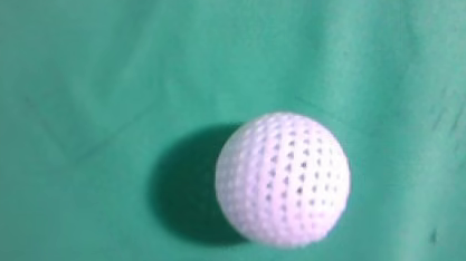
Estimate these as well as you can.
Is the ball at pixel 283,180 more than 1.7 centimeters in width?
yes
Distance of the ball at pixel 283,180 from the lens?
145 millimeters
